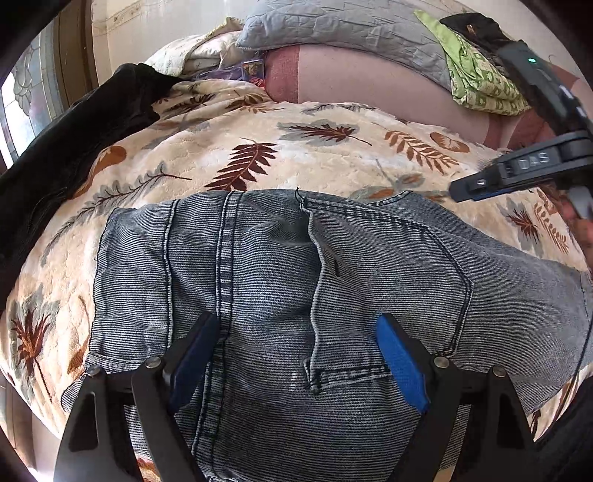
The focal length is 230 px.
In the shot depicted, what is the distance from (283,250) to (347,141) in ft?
0.923

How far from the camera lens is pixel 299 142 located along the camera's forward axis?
0.295 metres

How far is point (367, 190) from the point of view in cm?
23.3

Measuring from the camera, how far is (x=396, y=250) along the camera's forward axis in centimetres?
14.0

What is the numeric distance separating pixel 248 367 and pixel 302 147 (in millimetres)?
278

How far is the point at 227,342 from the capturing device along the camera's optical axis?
0.319 ft

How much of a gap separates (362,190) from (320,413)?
0.700ft

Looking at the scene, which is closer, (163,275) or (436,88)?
(163,275)

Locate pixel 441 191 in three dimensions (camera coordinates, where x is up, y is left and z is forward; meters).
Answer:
(0.086, -0.196, 0.252)

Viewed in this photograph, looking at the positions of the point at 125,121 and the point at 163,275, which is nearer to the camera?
the point at 163,275

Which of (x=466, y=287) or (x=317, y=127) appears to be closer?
(x=466, y=287)

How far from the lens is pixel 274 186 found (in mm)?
227

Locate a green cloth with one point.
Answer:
(477,85)

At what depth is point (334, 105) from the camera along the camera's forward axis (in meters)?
0.436

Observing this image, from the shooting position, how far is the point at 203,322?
0.298 feet

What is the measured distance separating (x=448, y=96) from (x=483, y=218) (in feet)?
1.573

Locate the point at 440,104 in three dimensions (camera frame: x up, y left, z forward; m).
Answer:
(0.425, -0.407, 0.438)

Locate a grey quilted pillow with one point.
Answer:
(351, 33)

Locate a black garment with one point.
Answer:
[56,159]

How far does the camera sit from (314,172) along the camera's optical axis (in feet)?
0.811
